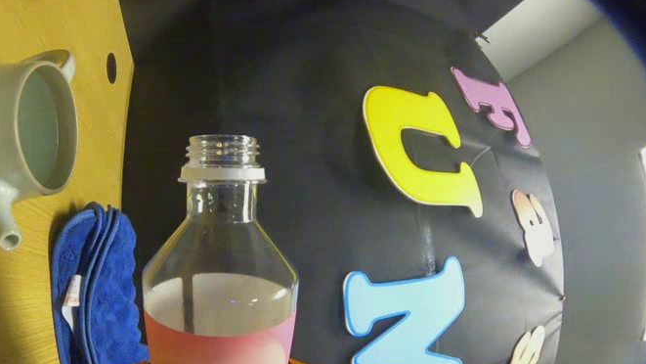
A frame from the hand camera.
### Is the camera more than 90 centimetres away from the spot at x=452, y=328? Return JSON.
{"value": false}

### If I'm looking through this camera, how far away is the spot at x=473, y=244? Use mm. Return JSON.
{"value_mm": 663}

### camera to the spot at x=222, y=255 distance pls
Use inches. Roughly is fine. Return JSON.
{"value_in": 4}

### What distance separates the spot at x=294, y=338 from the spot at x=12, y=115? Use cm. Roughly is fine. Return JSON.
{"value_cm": 47}

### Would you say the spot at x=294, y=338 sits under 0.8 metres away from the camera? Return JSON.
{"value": true}

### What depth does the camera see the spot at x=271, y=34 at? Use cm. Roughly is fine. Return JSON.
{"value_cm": 61}

